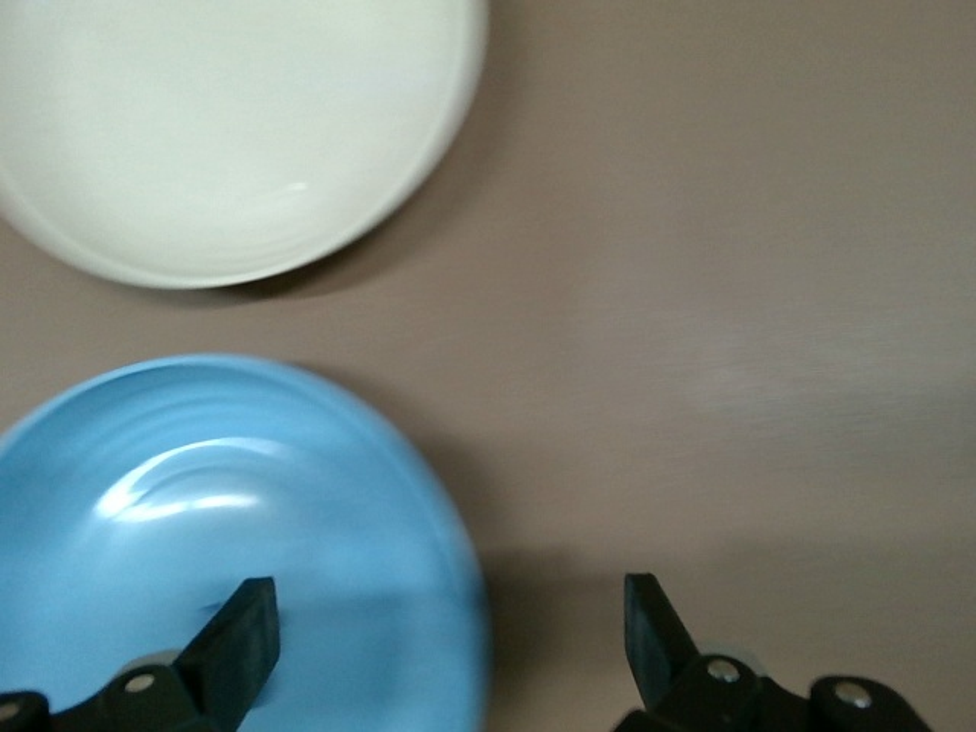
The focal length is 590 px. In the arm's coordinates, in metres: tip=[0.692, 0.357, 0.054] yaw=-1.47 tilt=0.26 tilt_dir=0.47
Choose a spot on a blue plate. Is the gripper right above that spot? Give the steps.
Blue plate: at (174, 479)
Spot straight below the gripper: (473, 551)
Gap right in the image ≈ -0.113 m
Gap up in the image ≈ 0.026 m
Image right, in the arm's axes = (cos(yaw), sin(yaw)) = (cos(-1.47), sin(-1.47)) = (0.101, -0.995)
Image up, in the arm's axes = (-sin(yaw), cos(yaw)) = (0.995, 0.101)
Move = gap right · image right + gap up · image up = -0.113 · (0.101, -0.995) + 0.026 · (0.995, 0.101) = (0.014, 0.115) m
Goal = tip + move = (0.692, 0.357) + (0.014, 0.115) = (0.706, 0.472) m
Length of the move = √(0.014² + 0.115²) = 0.116 m
Lined up (within 0.02 m)? 0.116 ≥ 0.02, so no
